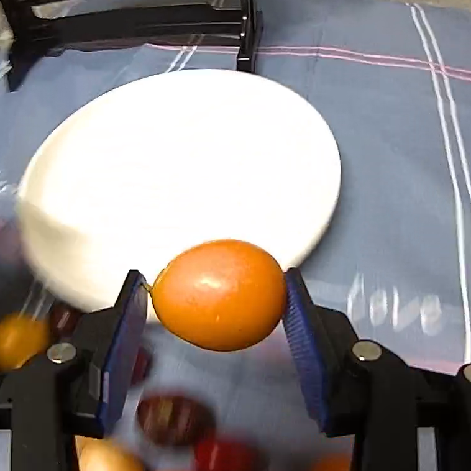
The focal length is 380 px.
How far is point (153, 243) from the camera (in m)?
0.277
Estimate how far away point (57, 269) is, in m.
0.243
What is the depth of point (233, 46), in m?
0.470
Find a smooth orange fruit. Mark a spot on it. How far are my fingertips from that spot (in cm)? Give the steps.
Where the fingertips would meet: pixel (219, 287), depth ~ 12.9 cm
Smooth orange fruit: pixel (219, 297), depth ~ 9.8 cm
Forward = object depth - fingertip depth = 9.8 - 12.9 = -3.1 cm
Right of the fingertips ~ 0.0 cm
Down from the fingertips ~ -0.6 cm
Total distance = sqrt(forward**2 + right**2 + down**2) = sqrt((-3.1)**2 + 0.0**2 + (-0.6)**2) = 3.2 cm
